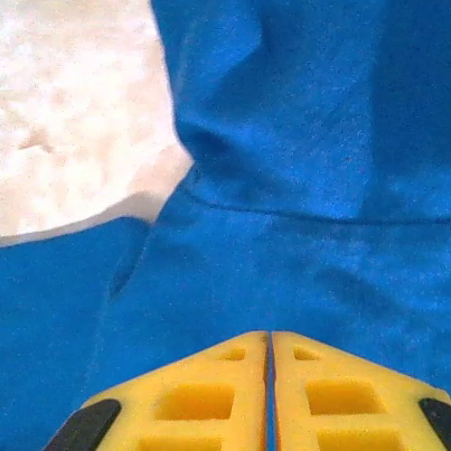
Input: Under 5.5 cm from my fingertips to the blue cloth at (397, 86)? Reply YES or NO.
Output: NO
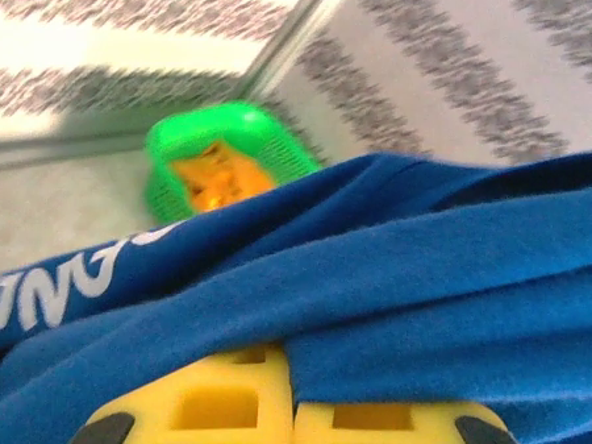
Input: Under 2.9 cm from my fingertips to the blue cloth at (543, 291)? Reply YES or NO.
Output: NO
